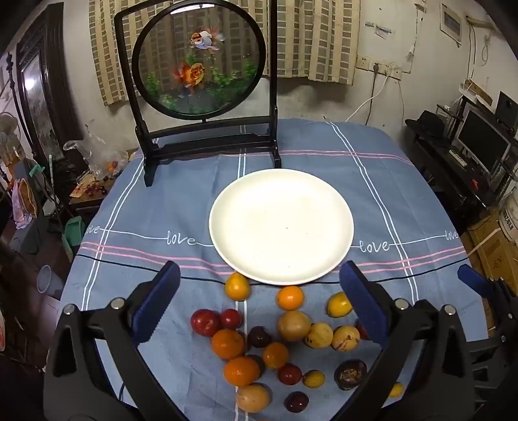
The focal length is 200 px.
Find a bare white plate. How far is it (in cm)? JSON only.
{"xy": [282, 227], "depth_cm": 35.8}
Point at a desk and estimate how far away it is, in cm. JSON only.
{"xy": [372, 194], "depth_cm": 40.2}
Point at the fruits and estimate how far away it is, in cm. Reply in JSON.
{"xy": [275, 356], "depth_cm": 19.5}
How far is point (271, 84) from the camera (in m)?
0.392
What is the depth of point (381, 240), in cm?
32.9
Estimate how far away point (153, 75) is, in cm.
33.1
